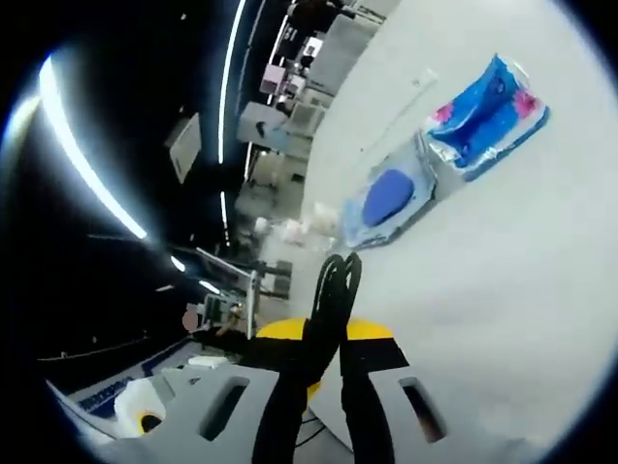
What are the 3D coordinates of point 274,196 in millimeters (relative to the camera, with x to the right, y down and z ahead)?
(-948, -953, 5448)

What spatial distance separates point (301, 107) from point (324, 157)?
7.238 feet

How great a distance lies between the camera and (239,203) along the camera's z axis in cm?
532.4

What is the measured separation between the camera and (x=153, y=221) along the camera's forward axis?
2832 millimetres

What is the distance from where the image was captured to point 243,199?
5.352 m

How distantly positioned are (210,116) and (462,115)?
15.368ft

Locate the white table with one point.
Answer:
[540,289]

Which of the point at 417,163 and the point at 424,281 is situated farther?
the point at 417,163

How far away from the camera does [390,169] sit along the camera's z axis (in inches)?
10.98

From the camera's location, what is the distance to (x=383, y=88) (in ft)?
1.206

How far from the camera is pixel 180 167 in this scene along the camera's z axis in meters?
2.837

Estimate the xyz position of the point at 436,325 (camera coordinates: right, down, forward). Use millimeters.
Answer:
(124, 94, 159)

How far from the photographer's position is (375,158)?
358 mm

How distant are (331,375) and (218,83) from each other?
15.671 feet

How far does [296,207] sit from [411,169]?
5.055 metres

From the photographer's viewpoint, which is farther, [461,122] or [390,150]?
[390,150]

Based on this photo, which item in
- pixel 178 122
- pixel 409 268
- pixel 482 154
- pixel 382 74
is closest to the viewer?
pixel 482 154

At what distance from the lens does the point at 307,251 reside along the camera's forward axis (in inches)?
26.17
